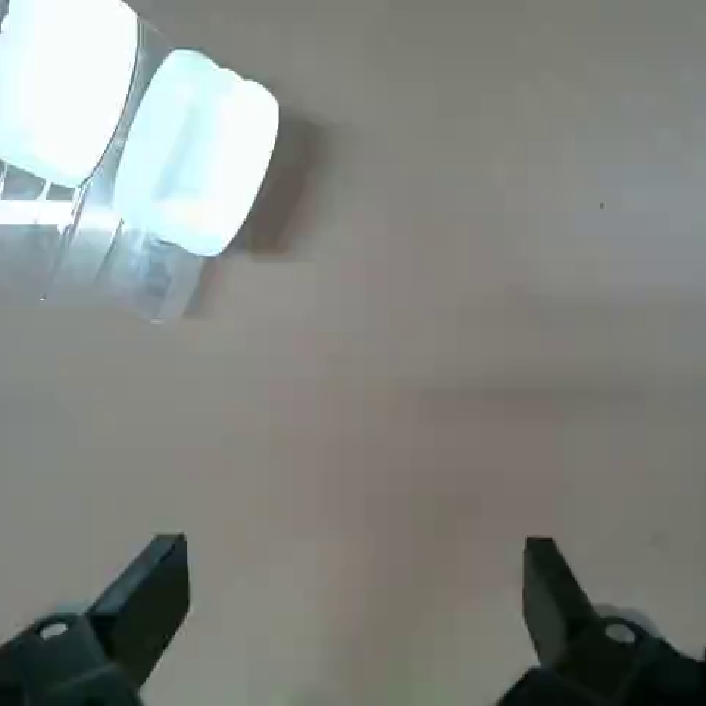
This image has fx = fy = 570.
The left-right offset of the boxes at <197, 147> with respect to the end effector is 159 millimetres left.
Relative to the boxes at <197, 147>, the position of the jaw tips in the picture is lower.
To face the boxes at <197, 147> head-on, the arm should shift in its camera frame up.
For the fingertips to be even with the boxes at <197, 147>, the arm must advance 347 millimetres.
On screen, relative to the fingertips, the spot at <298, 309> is higher.
